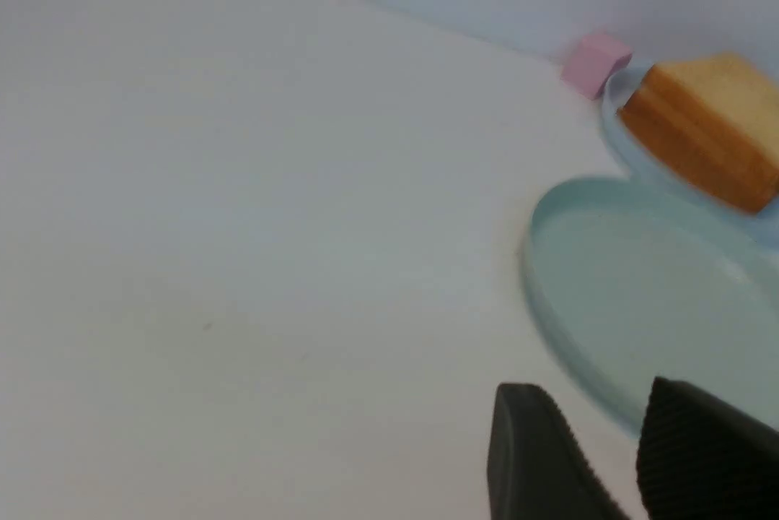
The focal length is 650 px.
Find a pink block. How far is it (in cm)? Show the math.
Position in the image: (602, 55)
Opposite edges: (576, 48), (611, 74)
Size in the image = √((611 − 576)² + (74 − 48)²) = 44 px
Physical size ≈ 3.4 cm
Distance from the camera = focal length × physical size / size in the image = 650 × 3.4 / 44 = 50.2 cm
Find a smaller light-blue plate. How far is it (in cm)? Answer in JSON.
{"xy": [660, 298], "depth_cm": 35.2}
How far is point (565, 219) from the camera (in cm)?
37.9
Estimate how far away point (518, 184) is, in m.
0.40
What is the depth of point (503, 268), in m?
0.34
